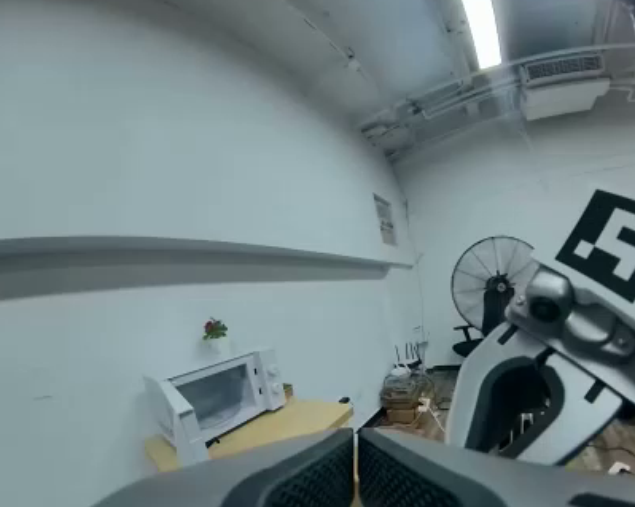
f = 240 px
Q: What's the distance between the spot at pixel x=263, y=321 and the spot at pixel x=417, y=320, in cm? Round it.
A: 209 centimeters
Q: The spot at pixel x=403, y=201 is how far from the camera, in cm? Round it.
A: 325 centimeters
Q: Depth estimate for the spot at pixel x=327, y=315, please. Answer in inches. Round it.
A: 67 inches
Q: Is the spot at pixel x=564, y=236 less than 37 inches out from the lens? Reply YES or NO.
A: NO
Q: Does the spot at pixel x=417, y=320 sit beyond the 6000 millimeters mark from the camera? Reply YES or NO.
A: NO
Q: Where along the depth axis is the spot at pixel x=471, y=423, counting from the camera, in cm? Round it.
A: 10 centimeters
